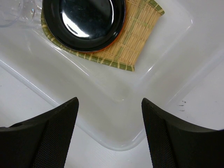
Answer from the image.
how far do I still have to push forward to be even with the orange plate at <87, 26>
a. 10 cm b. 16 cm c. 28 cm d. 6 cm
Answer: b
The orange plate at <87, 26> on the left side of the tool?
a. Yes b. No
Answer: a
